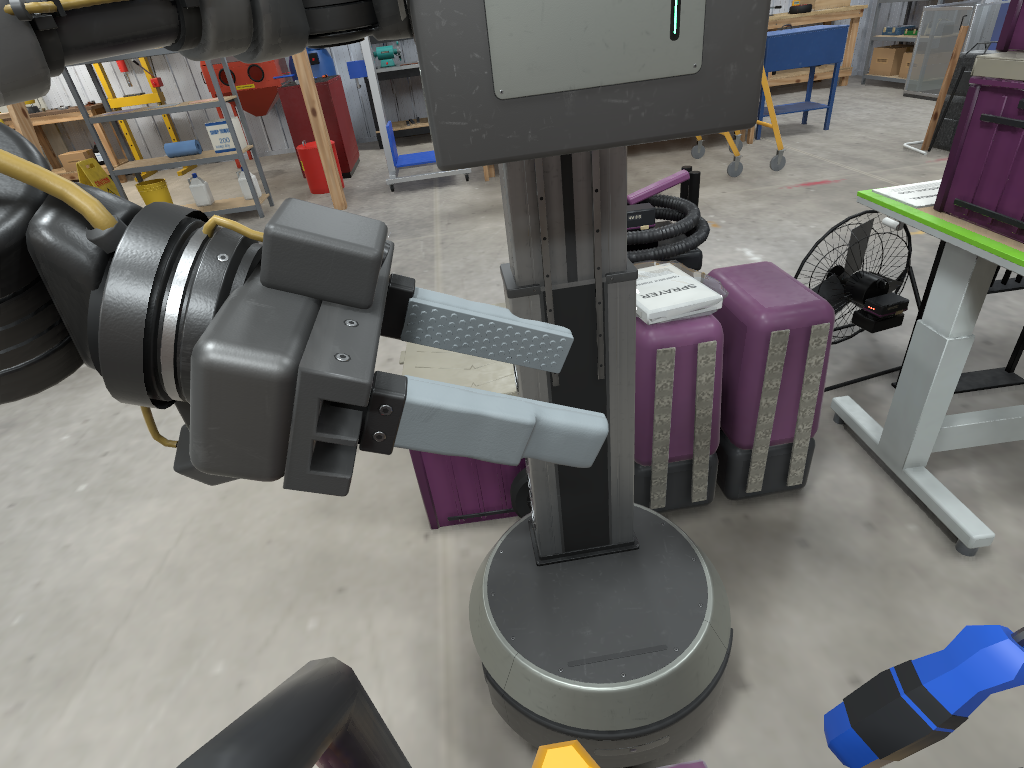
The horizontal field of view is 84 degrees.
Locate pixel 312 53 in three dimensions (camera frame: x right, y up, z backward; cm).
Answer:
(-235.3, 389.8, -668.3)

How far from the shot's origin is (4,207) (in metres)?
0.16

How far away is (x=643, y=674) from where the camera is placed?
1.02 meters

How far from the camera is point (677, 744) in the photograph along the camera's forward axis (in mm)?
1080

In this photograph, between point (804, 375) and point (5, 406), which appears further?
point (5, 406)

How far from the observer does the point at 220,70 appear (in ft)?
22.00

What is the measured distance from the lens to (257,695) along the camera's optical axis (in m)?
1.33

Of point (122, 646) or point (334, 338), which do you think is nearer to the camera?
point (334, 338)

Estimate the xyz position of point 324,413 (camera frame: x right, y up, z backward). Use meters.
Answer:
(-0.058, -0.009, -0.174)

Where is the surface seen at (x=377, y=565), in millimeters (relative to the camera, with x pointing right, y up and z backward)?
(-383, -517, -1615)

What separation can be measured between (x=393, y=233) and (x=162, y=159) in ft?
7.87

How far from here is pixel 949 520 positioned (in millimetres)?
1450

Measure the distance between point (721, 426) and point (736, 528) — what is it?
287mm

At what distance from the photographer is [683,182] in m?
2.16

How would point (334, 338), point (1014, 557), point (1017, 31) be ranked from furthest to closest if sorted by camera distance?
point (1014, 557)
point (1017, 31)
point (334, 338)

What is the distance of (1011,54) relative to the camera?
1.16 m

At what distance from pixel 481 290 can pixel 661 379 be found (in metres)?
1.94

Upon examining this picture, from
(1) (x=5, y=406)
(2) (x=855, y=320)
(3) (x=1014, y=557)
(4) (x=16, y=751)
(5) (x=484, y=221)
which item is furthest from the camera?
(5) (x=484, y=221)

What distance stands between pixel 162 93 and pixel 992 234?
8.66 meters

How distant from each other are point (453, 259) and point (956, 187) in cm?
274.1

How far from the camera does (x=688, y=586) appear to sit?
1.16 metres

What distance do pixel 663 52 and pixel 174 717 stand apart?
1.62 metres

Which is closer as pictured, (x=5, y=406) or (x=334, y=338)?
(x=334, y=338)
